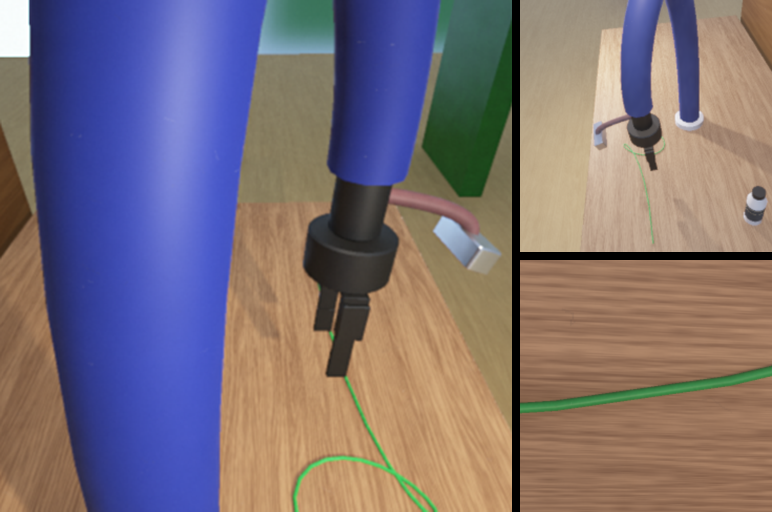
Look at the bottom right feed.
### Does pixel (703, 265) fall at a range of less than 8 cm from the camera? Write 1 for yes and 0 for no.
0

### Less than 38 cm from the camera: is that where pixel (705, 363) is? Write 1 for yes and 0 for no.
1

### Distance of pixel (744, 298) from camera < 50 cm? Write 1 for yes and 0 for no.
1

